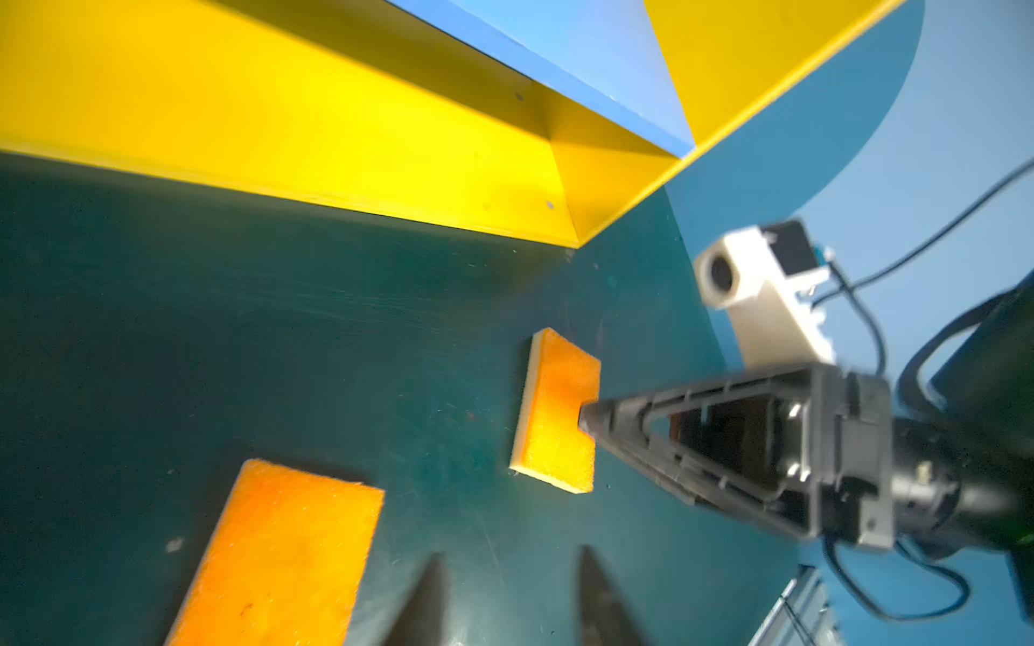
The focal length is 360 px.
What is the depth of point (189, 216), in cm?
19.7
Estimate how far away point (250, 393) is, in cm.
19.2
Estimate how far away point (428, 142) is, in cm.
29.7
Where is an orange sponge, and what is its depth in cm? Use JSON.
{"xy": [274, 588], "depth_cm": 16.5}
